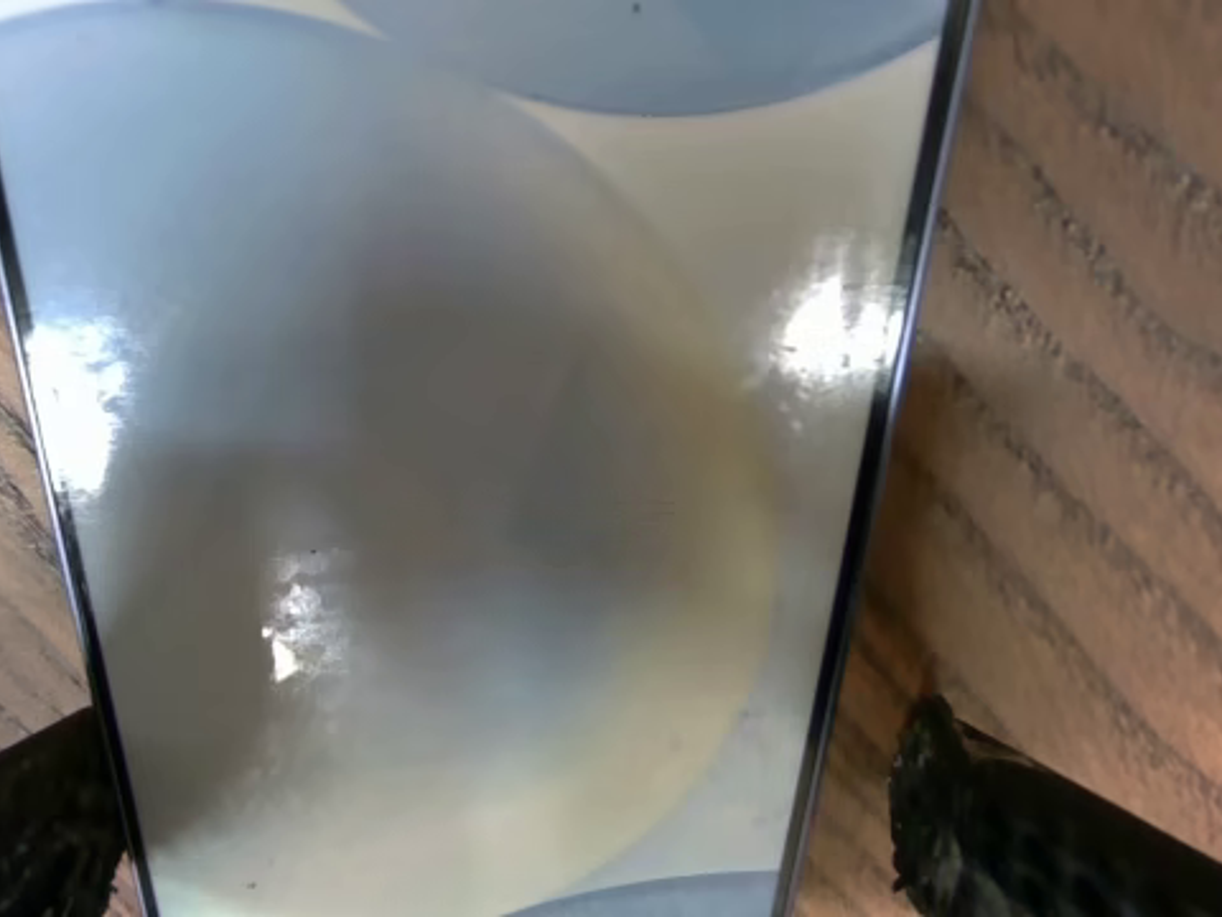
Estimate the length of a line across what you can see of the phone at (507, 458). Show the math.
Actual span: about 8.3 cm
Edges: (42, 458), (882, 458)
Apparent span = 882 - 42 = 840 px
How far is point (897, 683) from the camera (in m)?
0.09
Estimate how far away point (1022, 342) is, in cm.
7.9
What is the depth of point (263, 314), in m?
0.07
